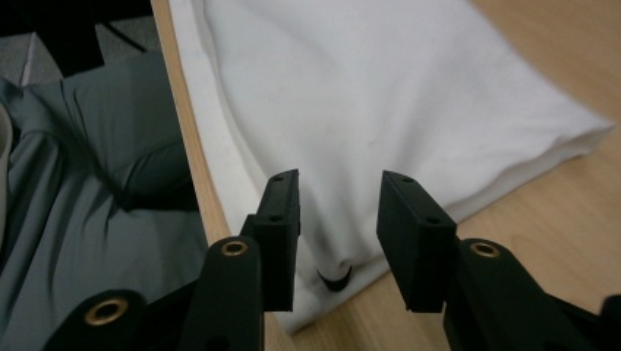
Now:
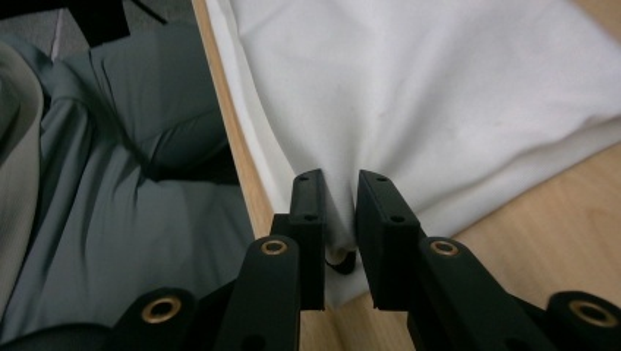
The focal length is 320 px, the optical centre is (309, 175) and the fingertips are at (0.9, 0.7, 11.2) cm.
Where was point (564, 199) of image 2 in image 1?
[492, 226]
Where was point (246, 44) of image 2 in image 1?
[226, 83]
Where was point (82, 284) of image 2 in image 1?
[49, 322]
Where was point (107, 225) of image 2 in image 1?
[76, 259]
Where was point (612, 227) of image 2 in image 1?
[531, 251]
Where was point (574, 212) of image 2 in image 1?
[500, 238]
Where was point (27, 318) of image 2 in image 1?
out of view
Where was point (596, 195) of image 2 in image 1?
[519, 222]
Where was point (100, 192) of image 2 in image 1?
[70, 224]
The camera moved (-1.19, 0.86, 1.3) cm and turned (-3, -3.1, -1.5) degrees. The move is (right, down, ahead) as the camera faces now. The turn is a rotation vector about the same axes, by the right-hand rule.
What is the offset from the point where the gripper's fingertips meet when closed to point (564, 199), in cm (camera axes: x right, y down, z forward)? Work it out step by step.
In image 1: (492, 226)
Lens distortion: small
With the camera's turn undone = (492, 226) rotated by (3, 3.1, 1.5) degrees = (513, 215)
Shift in x = 513 - 564 = -51 px
Pixels from centre = 513 - 309 = 204 px
Depth = (focal length * move right - pixels from centre * move ahead) / shift = (320 * (-1.19) - 204 * 1.3) / (-51) = (-380.8 - 265.2) / (-51) = -646 / (-51) = 12.7 cm
Right of the camera = (x - centre x) * depth / focal length = (564 - 309) * 12.7 / 320 = 10.1 cm
Down from the camera = (y - centre y) * depth / focal length = (199 - 175) * 12.7 / 320 = 1.0 cm
From the fingertips = (right, down, depth) - fingertips = (10.1, 1.0, 12.7) - (0.9, 0.7, 11.2) = (9.2, 0.3, 1.5) cm
Between the fingers? no
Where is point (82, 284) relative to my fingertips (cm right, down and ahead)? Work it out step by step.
In image 1: (49, 322)
Lens distortion: small
With the camera's turn undone = (49, 322) rotated by (3, 3.1, 1.5) degrees = (78, 291)
Shift in y = 291 - 284 = 7 px, too small to triangulate
Depth by eye ~ 22.1 cm
Right of the camera ~ -15.9 cm
Down from the camera ~ 7.7 cm
From the fingertips = (right, down, depth) - fingertips = (-15.9, 7.7, 22.1) - (0.9, 0.7, 11.2) = (-16.8, 7.0, 10.9) cm
Between the fingers? no
